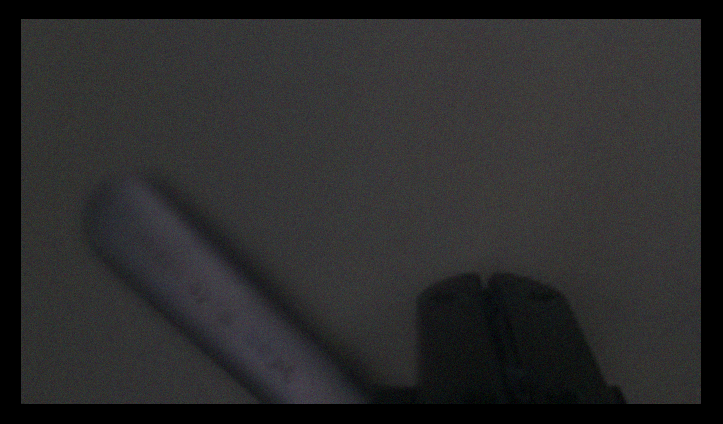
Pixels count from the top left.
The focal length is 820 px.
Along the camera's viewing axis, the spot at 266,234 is 12cm out.
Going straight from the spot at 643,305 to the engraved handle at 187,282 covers 6cm.
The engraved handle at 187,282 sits 12cm from the camera.
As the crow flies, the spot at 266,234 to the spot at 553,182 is 4cm.
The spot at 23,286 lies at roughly 12cm from the camera.
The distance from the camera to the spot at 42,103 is 12cm.
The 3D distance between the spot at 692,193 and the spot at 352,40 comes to 5cm.
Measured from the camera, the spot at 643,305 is 11cm away.
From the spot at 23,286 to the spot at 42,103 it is 3cm.
